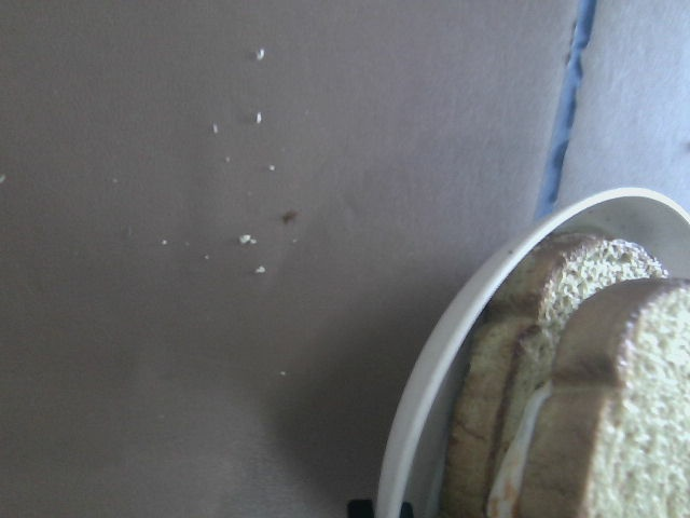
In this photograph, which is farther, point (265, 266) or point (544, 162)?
point (544, 162)

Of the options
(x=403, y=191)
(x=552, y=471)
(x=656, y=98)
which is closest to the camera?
(x=552, y=471)

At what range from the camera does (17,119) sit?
0.444 ft

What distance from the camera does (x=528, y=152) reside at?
0.207 m

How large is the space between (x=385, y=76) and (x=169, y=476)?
0.154 meters

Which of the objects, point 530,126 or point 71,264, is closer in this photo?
point 71,264

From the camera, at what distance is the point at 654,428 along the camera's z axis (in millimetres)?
132

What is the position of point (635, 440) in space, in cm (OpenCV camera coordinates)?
(7.5, 4.6, 12.9)

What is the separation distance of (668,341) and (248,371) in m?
0.126

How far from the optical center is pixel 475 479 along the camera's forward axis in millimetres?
148

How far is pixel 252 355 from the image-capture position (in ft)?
0.555

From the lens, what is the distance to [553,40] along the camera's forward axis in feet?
0.675

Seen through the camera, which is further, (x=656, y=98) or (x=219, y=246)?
(x=656, y=98)

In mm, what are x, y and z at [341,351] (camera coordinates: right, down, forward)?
(-2, 32, 182)

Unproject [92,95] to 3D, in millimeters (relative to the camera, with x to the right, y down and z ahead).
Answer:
(-72, -47, 142)

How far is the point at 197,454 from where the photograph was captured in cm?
16.5

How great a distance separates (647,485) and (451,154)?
12.3cm

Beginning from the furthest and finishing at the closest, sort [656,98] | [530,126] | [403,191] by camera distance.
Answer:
[656,98]
[530,126]
[403,191]

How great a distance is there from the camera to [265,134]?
0.163m

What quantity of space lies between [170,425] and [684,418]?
15.1cm

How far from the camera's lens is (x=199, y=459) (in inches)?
6.54

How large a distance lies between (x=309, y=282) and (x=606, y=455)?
0.101 m

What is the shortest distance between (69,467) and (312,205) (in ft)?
0.362
